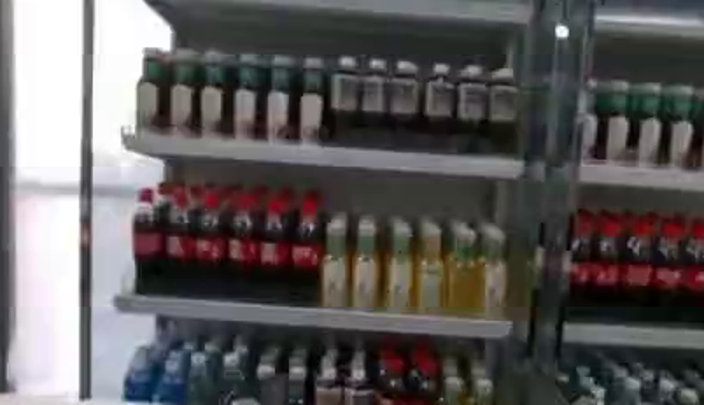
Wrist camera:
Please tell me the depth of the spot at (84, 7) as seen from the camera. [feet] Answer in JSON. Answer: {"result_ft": 4.0}
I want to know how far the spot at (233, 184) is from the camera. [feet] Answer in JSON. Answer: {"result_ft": 5.3}
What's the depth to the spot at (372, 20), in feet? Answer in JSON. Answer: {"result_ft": 4.5}
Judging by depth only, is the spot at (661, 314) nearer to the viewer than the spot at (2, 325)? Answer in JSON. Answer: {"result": true}
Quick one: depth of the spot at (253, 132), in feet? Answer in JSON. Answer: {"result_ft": 4.4}
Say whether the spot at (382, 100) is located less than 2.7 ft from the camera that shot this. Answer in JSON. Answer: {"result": false}
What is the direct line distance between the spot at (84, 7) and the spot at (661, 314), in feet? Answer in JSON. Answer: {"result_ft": 4.7}
